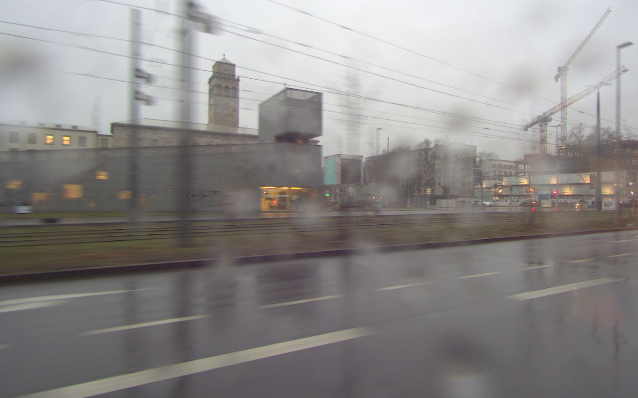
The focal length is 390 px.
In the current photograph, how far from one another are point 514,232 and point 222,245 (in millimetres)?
10222

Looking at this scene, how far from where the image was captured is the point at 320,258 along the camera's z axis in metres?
9.01

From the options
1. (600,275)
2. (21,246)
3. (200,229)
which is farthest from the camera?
(200,229)

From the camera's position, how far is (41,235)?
12.0 meters

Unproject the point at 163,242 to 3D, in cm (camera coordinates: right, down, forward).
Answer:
(-402, 107, 1021)

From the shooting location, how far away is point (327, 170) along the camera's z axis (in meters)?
69.6

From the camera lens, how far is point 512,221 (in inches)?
757

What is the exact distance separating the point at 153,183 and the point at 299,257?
1304 inches

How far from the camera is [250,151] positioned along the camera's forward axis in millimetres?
42535

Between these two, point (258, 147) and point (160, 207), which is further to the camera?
point (258, 147)

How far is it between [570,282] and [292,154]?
129ft

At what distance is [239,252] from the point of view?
850 centimetres

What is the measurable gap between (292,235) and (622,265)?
27.8 ft

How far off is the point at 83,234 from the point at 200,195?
28281 mm

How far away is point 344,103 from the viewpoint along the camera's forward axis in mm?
12034

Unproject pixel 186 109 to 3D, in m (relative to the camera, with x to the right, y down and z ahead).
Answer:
(-3.41, -2.22, 10.16)

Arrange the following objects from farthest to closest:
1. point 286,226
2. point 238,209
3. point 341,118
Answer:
point 238,209
point 286,226
point 341,118

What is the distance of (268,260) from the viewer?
28.2 feet

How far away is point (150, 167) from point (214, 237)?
96.8 ft

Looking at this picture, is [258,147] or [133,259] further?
[258,147]

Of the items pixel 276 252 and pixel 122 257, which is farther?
pixel 276 252

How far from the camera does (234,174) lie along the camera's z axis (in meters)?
41.8

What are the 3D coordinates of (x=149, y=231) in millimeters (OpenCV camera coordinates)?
(-5623, 1050, 13111)
